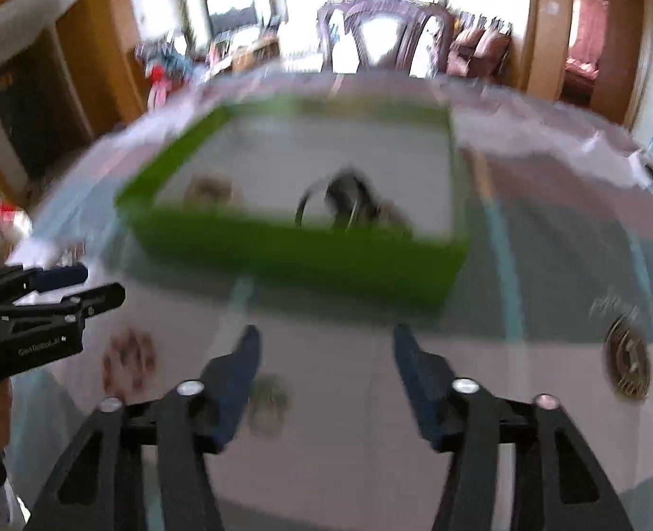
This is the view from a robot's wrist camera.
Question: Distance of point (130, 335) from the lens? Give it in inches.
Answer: The distance from the camera to point (130, 335) is 8.0 inches.

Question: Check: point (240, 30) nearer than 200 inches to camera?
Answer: yes

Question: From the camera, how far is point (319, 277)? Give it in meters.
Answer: The distance between the lens and point (319, 277) is 0.195 meters.

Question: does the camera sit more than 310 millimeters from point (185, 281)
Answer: no

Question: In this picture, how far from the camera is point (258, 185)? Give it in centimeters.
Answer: In camera coordinates, point (258, 185) has a depth of 30.0 centimeters.

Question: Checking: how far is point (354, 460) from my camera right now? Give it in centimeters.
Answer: The depth of point (354, 460) is 14.2 centimeters.

